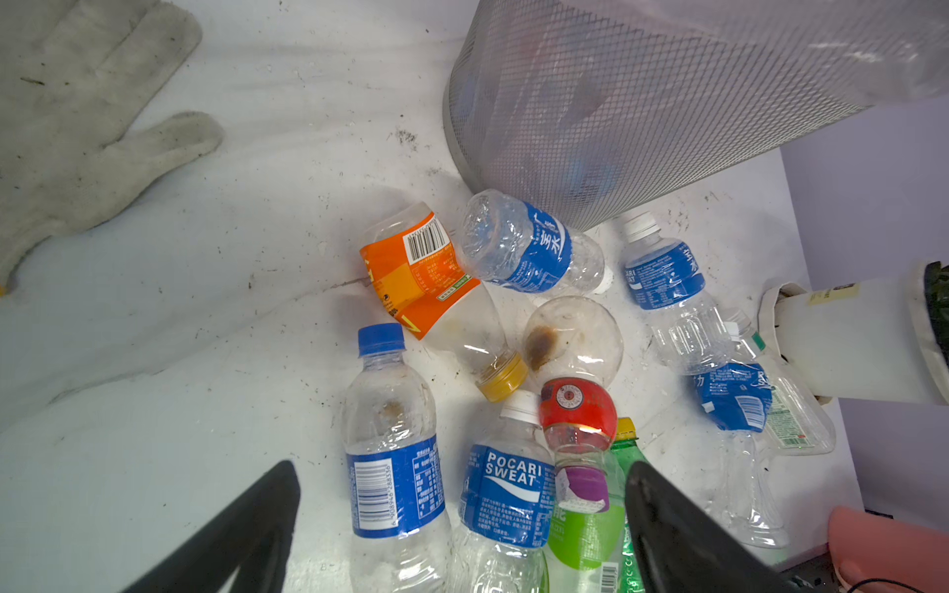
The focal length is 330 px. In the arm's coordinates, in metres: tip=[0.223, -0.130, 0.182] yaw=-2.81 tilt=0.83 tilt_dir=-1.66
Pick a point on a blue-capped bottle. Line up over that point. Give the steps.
Blue-capped bottle: at (391, 462)
Spot straight below the gripper: (384, 438)
Gap right in the picture ≈ 0.005 m
Gap up in the picture ≈ -0.012 m
Picture right, in the arm's axes = (cos(yaw), sin(yaw)) = (cos(-2.81), sin(-2.81)) = (-0.946, -0.326)
Picture up, in the arm's axes = (-sin(yaw), cos(yaw)) = (0.326, -0.946)
Move = gap right * picture right + gap up * picture up = 0.005 * (-0.946, -0.326) + (-0.012) * (0.326, -0.946) = (-0.009, 0.010) m
New position = tip + move = (0.223, -0.130) + (-0.009, 0.010) = (0.214, -0.120) m
Length of the move = sqrt((-0.009)^2 + 0.010^2) = 0.013 m
Lined up to begin with (within 0.02 m)? 0.013 < 0.02, so yes
